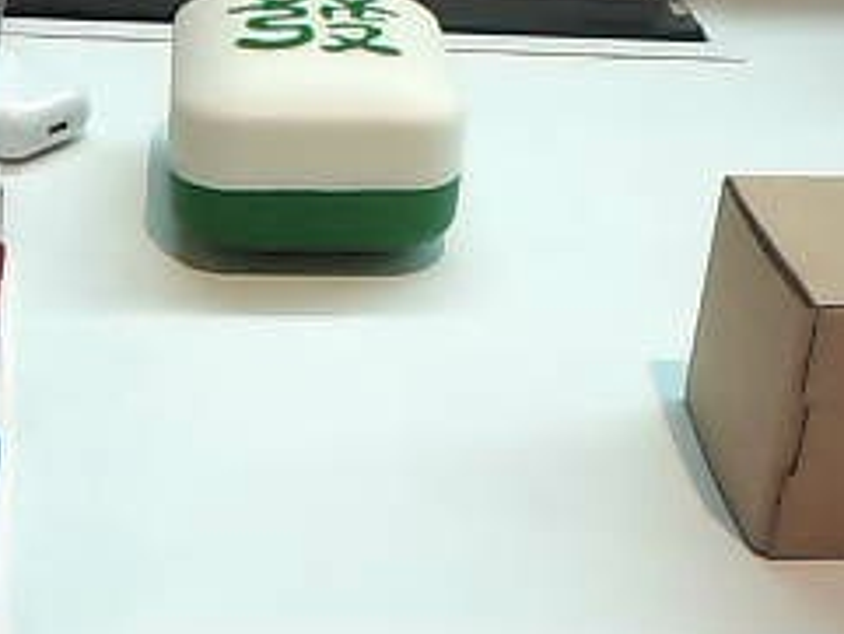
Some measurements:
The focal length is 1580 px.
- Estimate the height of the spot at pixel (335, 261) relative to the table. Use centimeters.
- About 0.0 cm.
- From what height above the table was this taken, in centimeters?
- About 23.9 cm.
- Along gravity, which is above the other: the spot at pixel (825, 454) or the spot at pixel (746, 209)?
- The spot at pixel (746, 209).
